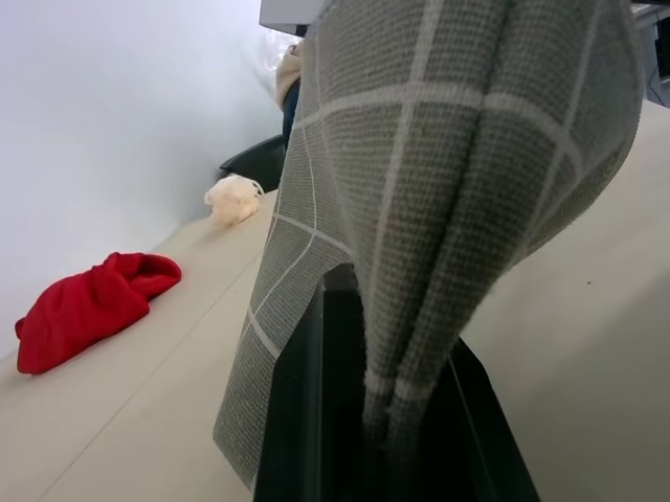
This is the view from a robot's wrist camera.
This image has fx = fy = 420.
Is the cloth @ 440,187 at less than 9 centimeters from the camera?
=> yes
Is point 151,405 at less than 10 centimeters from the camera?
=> no
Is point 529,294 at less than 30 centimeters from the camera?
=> yes
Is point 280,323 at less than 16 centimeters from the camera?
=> yes
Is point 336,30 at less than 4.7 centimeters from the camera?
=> no
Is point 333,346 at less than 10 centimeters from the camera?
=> yes
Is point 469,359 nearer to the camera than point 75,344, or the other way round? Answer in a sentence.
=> Depth-wise, of point 75,344 and point 469,359, the nearer is point 469,359.
